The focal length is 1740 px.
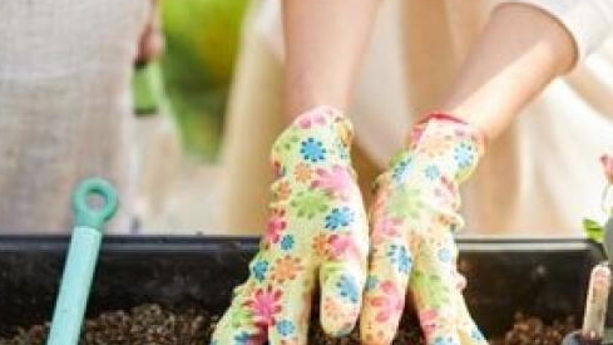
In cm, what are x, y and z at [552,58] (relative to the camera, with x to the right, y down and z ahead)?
(20, -10, 147)

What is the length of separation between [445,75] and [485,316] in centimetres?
42

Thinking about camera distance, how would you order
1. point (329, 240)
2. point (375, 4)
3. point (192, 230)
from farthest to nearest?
point (192, 230) → point (375, 4) → point (329, 240)

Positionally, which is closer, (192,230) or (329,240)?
(329,240)

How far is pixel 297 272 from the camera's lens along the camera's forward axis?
1277 millimetres

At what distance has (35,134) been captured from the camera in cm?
161

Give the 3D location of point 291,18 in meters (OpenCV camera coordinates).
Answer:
(-0.01, -0.13, 1.49)

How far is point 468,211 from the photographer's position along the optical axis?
1846 mm

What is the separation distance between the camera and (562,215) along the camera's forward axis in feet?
6.07

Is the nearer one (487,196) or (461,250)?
(461,250)

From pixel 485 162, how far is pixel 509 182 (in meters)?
0.03

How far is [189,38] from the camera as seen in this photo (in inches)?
131

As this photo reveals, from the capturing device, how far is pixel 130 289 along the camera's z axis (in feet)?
4.63

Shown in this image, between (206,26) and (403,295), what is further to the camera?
(206,26)

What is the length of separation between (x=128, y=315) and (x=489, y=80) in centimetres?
35

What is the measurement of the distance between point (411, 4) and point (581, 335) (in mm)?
636

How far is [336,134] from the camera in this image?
134cm

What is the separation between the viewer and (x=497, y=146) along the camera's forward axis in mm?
1809

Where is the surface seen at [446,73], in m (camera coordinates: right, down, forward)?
(0.15, -0.10, 1.82)

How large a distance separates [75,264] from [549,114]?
65 centimetres

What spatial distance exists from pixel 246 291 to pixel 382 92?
57 centimetres

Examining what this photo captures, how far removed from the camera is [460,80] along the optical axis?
4.71 ft

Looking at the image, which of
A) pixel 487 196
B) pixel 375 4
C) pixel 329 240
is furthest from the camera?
pixel 487 196
